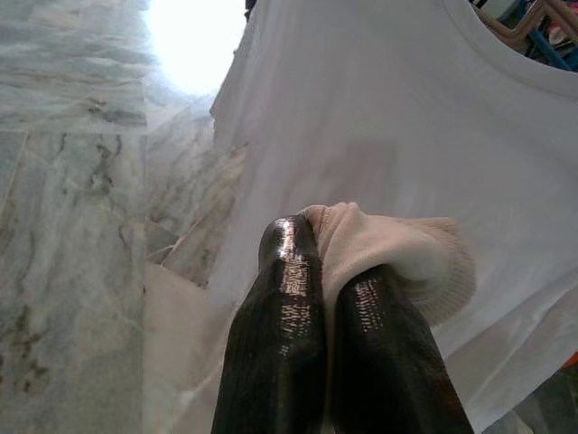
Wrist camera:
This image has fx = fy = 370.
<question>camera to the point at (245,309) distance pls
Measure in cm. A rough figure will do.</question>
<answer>Approximately 7 cm.</answer>
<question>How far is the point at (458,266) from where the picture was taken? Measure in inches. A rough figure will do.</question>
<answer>About 3 in from the camera.</answer>
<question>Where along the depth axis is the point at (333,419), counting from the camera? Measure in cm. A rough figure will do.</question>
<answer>About 6 cm from the camera.</answer>
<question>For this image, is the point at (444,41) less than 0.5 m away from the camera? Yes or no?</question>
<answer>yes</answer>
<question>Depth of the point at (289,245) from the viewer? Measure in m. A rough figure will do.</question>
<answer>It's 0.07 m away.</answer>
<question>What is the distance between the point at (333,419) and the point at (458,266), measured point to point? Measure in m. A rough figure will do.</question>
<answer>Around 0.04 m, point to point.</answer>
